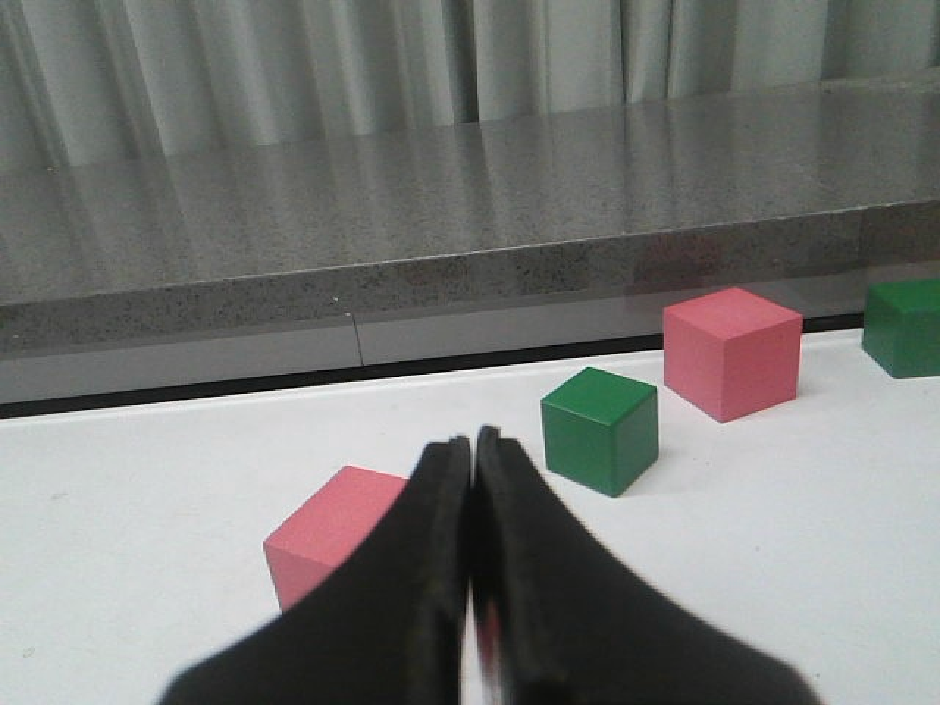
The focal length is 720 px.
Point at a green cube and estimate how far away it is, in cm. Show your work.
Pixel: (906, 328)
Opposite edges: (901, 281), (901, 378)
Size in the image = 378 - 281 = 97 px
True size: about 6.7 cm
Depth = focal length * true size / size in the image = 720 * 6.7 / 97 = 49.7 cm
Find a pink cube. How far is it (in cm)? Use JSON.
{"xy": [331, 530], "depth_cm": 31.7}
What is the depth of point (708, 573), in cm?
35.0
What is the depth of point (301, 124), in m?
1.14
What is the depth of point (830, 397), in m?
0.47
